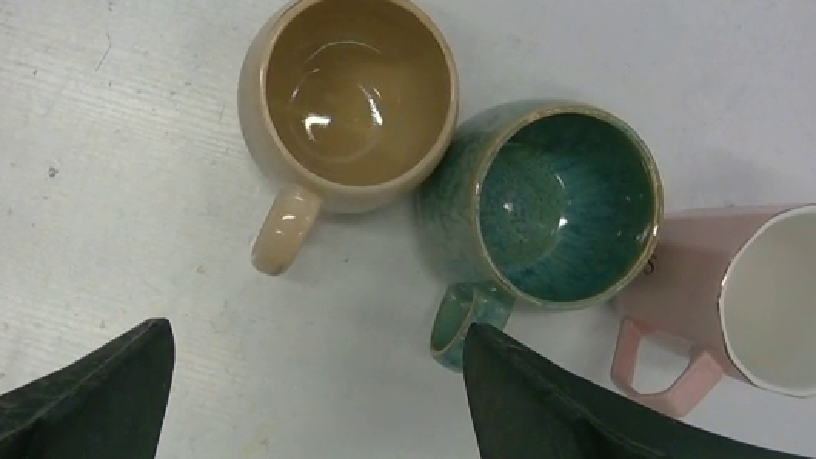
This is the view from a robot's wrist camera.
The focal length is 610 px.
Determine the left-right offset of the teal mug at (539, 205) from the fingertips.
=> right: 11.8 cm
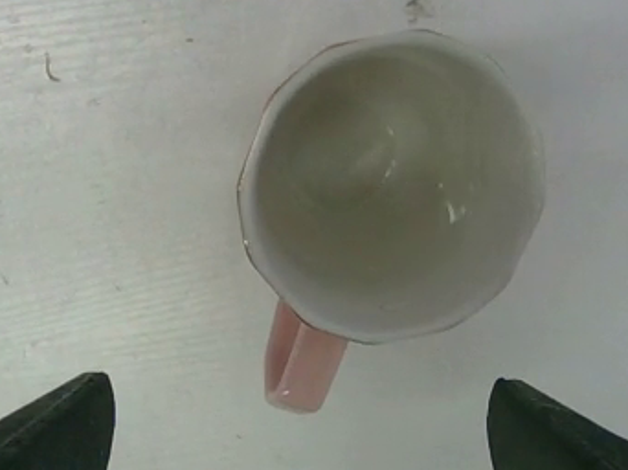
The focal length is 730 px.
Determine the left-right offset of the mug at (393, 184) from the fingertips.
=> right: 3.3 cm
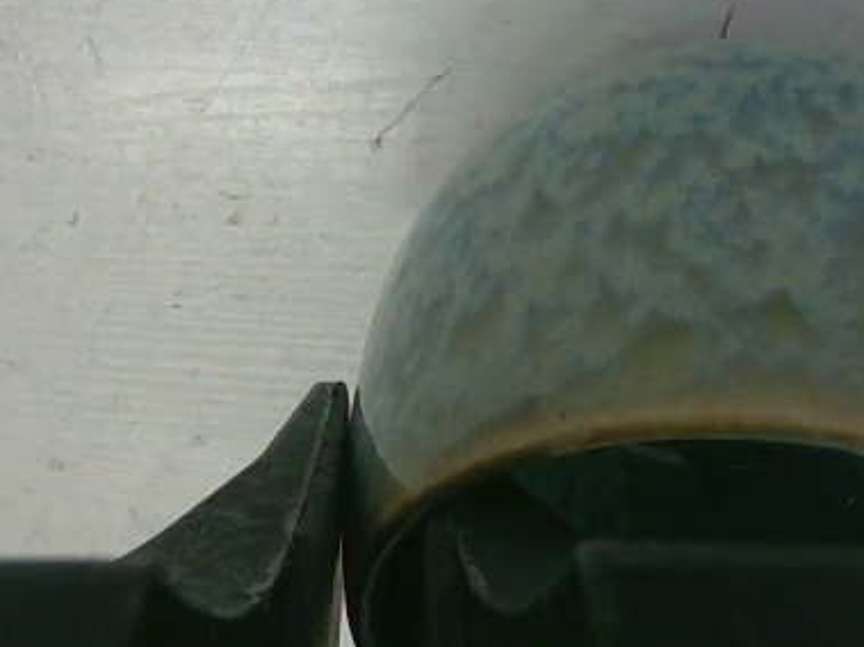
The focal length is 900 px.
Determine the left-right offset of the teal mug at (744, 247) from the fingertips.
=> right: 3.4 cm
